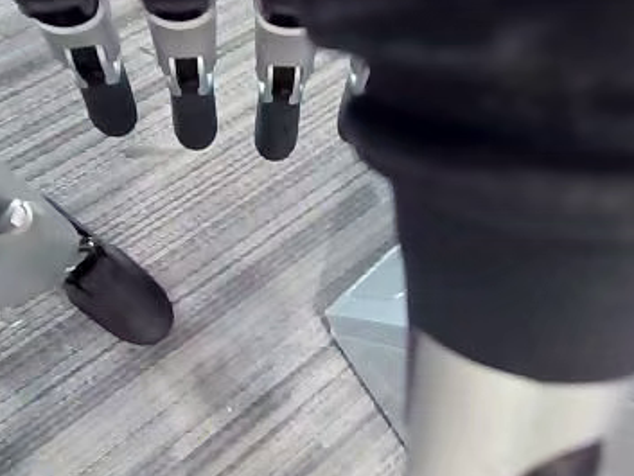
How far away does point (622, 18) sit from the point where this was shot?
4.5 cm
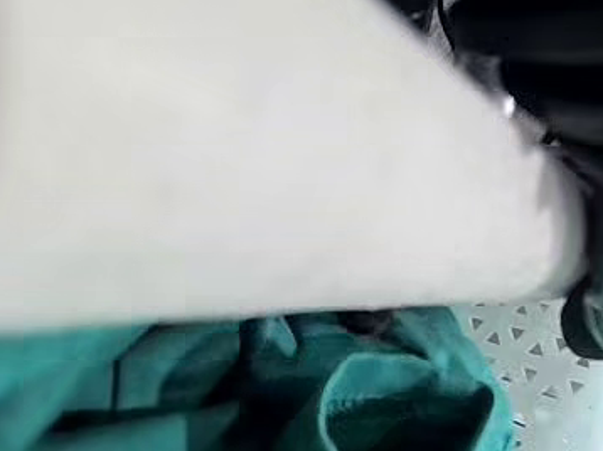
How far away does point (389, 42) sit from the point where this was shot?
7.0 cm
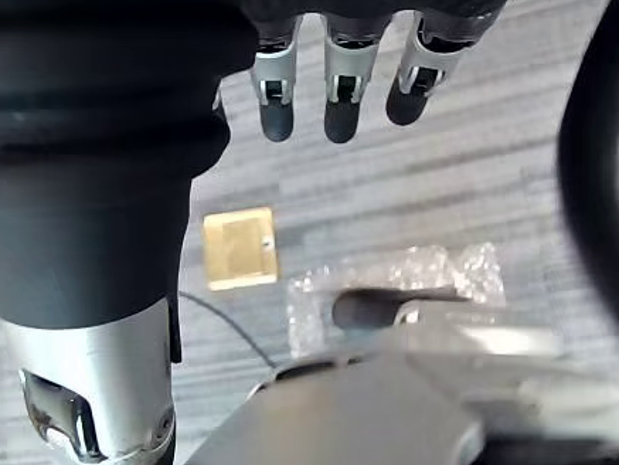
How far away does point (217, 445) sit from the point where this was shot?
10.1 cm
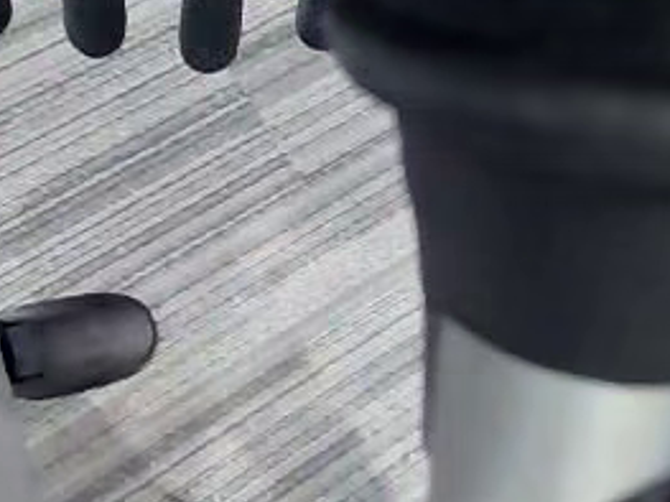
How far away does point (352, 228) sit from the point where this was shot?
61.8 cm
